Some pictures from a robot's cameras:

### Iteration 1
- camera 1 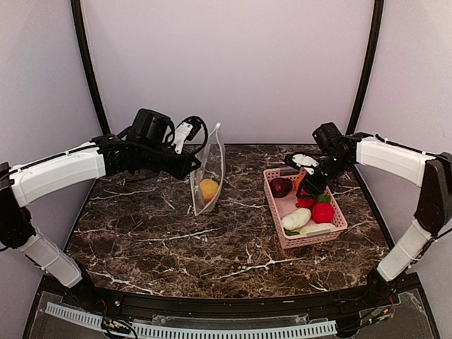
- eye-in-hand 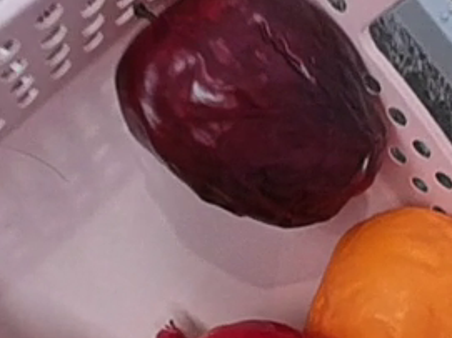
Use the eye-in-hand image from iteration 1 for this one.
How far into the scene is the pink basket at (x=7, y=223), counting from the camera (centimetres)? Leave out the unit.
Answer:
19.5
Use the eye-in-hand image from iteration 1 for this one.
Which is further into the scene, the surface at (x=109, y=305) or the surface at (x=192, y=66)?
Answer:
surface at (x=109, y=305)

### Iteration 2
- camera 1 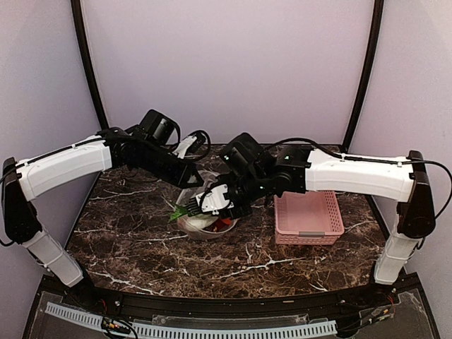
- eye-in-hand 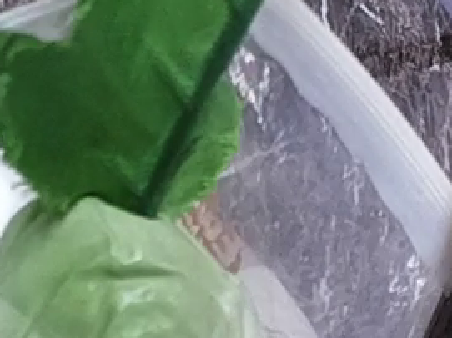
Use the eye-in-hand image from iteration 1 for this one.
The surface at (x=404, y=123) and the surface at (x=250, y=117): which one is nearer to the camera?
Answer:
surface at (x=250, y=117)
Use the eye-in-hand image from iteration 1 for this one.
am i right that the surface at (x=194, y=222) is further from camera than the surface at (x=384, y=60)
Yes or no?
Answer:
Yes.
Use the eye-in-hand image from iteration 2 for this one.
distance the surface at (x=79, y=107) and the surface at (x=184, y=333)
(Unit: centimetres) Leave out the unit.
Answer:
3.0
